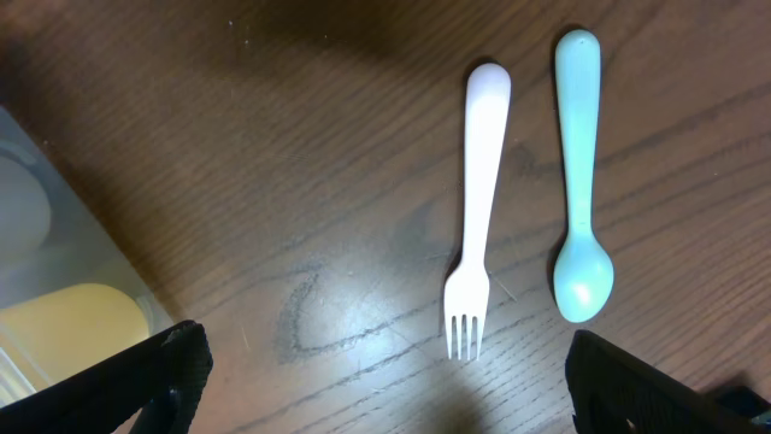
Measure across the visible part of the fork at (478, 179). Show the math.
True size: about 16.2 cm
Endpoints: (459, 358), (491, 64)
Size in the image = sqrt((491 - 459)^2 + (358 - 64)^2) = 296 px
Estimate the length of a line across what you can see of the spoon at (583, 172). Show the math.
True size: about 15.4 cm
Endpoints: (583, 30), (583, 321)
Size in the image = 321 - 30 = 291 px
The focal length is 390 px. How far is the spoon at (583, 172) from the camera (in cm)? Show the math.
Distance from the camera = focal length * true size / size in the image = 390 * 15.4 / 291 = 20.6 cm
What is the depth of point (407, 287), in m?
0.225
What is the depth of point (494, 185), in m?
0.205
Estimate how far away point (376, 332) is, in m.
0.231
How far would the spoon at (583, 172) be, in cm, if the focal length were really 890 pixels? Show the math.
Distance from the camera = focal length * true size / size in the image = 890 * 15.4 / 291 = 47.1 cm
